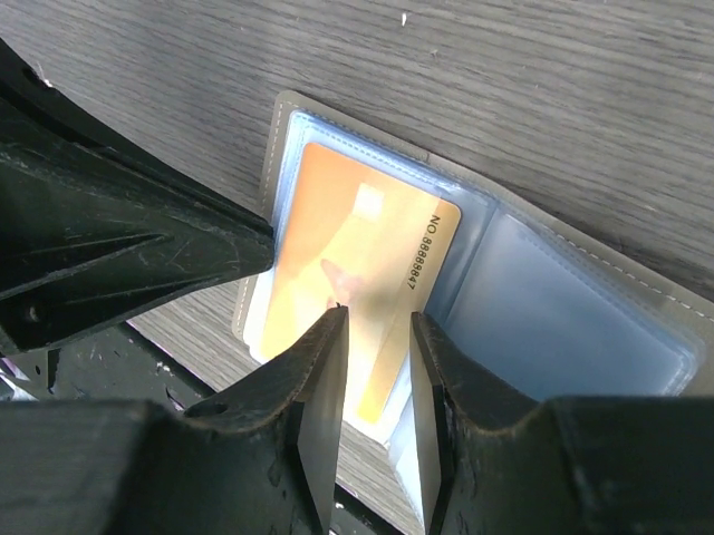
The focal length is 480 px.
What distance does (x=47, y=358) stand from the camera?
0.974ft

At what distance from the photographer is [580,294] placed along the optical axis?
12.1 centimetres

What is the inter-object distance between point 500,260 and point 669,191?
4.4 centimetres

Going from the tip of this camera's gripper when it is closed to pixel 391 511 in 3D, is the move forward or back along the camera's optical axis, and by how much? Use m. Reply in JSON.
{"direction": "forward", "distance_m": 0.037}

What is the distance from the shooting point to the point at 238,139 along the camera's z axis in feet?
0.603

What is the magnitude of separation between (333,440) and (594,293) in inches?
3.00

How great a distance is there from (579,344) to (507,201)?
0.142 ft

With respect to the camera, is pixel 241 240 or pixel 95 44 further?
pixel 95 44

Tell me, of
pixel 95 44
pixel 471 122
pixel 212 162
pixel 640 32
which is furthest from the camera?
pixel 95 44

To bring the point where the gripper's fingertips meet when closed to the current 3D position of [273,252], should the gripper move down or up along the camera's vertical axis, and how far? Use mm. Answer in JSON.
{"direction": "up", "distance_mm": 23}

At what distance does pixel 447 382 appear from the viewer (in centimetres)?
8.8

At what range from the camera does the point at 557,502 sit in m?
0.036

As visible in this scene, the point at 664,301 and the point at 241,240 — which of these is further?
the point at 241,240

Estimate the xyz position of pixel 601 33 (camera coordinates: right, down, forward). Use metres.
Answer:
(0.059, -0.056, 0.111)

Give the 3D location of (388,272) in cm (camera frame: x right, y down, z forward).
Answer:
(1.0, 0.2, 14.7)

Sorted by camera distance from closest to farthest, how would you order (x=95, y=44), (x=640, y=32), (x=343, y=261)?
(x=640, y=32)
(x=343, y=261)
(x=95, y=44)

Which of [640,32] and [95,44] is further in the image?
[95,44]

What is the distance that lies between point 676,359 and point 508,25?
0.094 metres

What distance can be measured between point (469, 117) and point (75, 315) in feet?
0.434

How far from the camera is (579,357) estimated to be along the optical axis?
12.3 cm

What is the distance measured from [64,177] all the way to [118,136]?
0.027 metres

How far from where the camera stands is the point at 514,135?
12.8 cm

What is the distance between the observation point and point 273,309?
17.9 centimetres

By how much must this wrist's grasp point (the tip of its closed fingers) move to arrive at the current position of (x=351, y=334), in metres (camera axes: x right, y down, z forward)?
(-0.007, 0.005, 0.011)

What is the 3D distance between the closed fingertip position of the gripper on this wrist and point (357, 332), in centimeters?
1.2

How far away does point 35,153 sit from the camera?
0.384 ft

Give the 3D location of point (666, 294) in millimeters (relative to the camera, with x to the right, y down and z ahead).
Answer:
(78, 7, 116)
